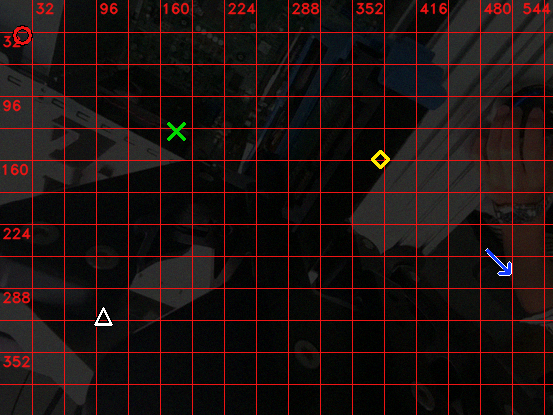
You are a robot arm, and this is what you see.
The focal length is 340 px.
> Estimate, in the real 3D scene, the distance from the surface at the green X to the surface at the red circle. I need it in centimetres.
14.3
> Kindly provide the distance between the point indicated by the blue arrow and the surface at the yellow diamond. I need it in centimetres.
59.8
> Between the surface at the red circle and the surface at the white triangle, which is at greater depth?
surface at the red circle
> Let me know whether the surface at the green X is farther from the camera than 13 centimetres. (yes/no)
Yes
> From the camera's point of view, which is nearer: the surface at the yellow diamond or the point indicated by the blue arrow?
surface at the yellow diamond
